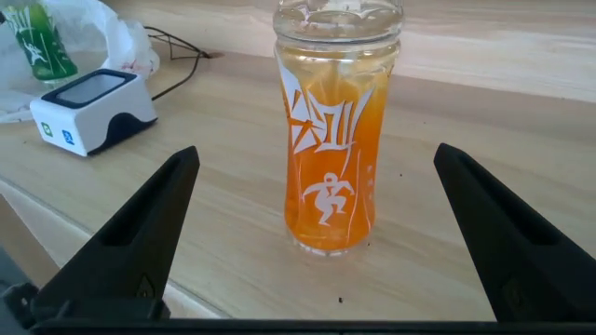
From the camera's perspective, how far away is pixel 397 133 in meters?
0.382

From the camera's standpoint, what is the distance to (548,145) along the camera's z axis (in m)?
0.346

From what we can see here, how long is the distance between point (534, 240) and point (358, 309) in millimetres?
148

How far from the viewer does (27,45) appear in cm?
53.8

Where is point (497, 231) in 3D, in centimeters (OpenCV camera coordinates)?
(5.5, 1.8, 8.4)

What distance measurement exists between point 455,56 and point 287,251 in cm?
42.8

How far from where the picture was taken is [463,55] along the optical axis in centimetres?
47.6

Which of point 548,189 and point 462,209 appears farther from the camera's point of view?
point 548,189

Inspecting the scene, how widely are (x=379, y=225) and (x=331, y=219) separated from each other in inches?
3.06

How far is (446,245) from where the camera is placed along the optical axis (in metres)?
0.243

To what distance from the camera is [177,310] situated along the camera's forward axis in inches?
8.55

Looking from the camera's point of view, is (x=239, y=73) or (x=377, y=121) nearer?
(x=377, y=121)

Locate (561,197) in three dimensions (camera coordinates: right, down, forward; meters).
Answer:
(0.244, 0.029, 0.280)

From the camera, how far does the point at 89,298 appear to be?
0.061m

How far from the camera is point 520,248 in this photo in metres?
0.075

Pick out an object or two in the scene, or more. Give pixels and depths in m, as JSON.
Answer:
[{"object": "bottle", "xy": [332, 140], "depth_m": 0.169}]

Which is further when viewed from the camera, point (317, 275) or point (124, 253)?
point (317, 275)

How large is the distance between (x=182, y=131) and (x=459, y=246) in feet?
1.162
